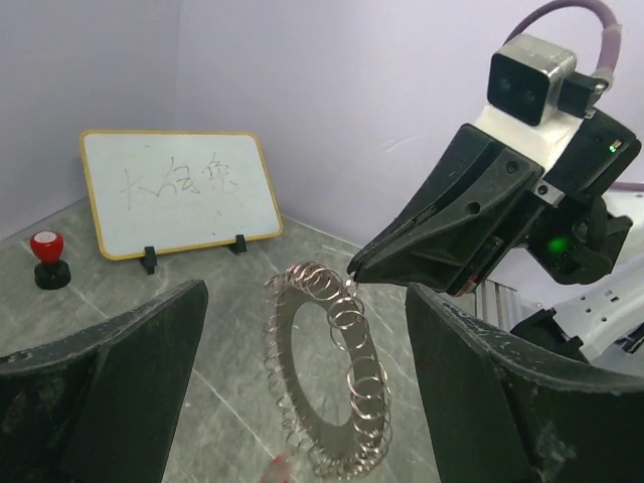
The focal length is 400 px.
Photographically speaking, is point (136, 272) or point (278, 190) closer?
point (136, 272)

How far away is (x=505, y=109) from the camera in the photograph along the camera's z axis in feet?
0.833

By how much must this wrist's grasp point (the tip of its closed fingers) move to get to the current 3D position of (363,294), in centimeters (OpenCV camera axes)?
(7.2, 6.8, 53.2)

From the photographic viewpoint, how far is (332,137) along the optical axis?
0.760m

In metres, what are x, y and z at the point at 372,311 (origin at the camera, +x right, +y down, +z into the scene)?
(0.085, 0.111, 0.651)

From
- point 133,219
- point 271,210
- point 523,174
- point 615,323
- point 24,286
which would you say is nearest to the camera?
point 523,174

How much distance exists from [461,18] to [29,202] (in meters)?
0.731

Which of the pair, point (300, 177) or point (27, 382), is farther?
point (300, 177)

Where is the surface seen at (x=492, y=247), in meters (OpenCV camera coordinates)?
(0.111, 0.002, 0.254)

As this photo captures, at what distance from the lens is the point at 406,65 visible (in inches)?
26.05

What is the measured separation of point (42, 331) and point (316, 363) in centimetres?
34.2

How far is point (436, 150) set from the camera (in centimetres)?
71.4

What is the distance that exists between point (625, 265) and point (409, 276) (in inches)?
14.90

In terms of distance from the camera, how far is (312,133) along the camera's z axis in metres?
0.768

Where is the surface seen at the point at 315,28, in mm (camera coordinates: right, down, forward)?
(-10, -372, 675)

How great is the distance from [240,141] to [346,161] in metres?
0.206

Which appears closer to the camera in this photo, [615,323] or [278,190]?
[615,323]

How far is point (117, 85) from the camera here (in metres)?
0.671

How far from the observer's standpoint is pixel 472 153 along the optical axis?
0.804ft

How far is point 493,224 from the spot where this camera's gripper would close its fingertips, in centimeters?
14.6

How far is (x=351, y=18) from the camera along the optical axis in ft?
2.138

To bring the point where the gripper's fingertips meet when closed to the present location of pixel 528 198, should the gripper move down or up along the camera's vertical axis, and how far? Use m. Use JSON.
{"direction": "up", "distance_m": 0.048}

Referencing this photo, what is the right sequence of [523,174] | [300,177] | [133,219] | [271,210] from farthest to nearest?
[300,177]
[271,210]
[133,219]
[523,174]

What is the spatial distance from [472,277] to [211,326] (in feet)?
1.273

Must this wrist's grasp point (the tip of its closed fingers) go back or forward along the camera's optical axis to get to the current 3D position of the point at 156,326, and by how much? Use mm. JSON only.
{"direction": "back", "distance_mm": 40}

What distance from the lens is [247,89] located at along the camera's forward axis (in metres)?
0.763

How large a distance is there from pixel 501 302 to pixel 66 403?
0.794 metres
